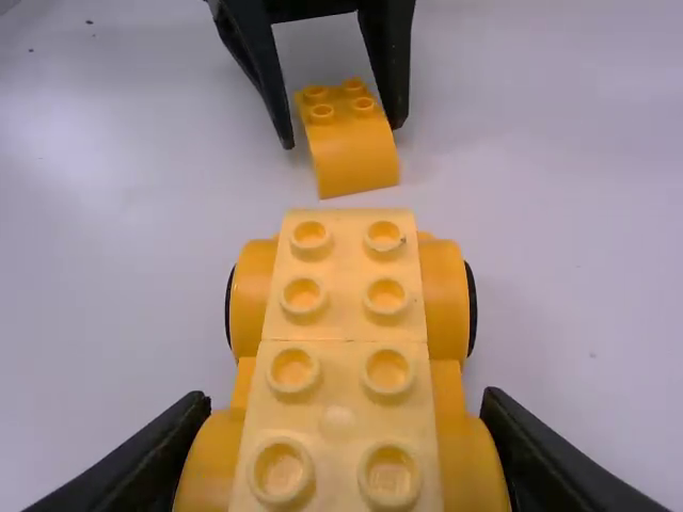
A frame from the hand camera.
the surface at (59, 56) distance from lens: 26.4 cm
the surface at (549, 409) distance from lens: 10.7 cm
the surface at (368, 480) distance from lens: 6.3 cm
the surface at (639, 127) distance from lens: 18.3 cm
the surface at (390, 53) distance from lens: 15.9 cm
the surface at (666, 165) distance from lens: 16.5 cm
